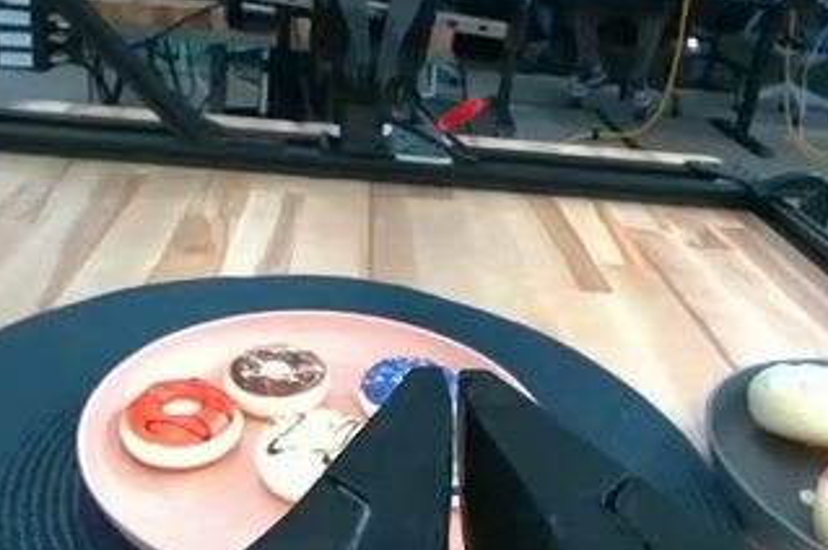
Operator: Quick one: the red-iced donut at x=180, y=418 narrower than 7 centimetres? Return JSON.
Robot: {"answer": true}
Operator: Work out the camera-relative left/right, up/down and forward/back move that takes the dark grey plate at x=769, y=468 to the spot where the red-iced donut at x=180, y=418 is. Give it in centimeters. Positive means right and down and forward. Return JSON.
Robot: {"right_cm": -26.2, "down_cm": -2.6, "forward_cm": -2.1}
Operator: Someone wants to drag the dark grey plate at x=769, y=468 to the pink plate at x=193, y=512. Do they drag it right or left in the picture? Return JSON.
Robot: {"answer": "left"}
